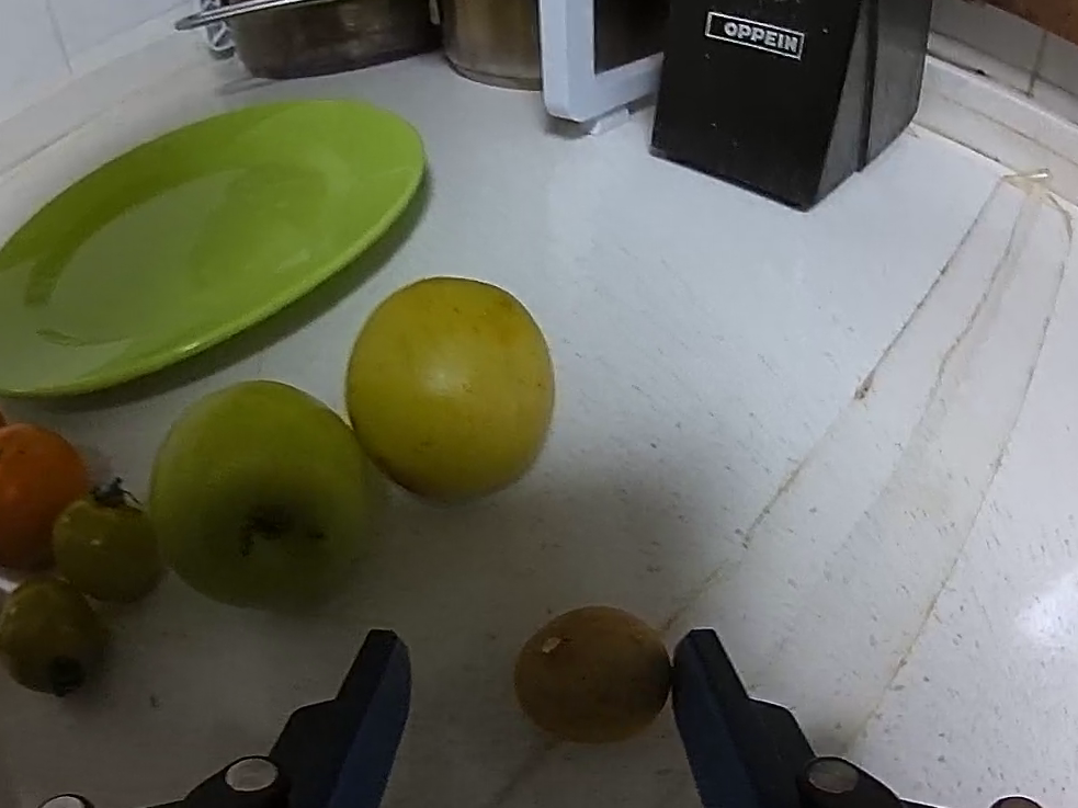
Q1. What width must the gripper clear to close on the yellow fruit seen at (449,365)? Give it in cm. Format: JSON
A1. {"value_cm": 5}

Q2. How far is the green apple seen at (265,488) from me, looking through this camera? Give it in cm. Format: JSON
A2. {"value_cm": 12}

Q3. Camera-to-yellow fruit seen at (449,365) range? Give it in cm. Format: JSON
A3. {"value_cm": 14}

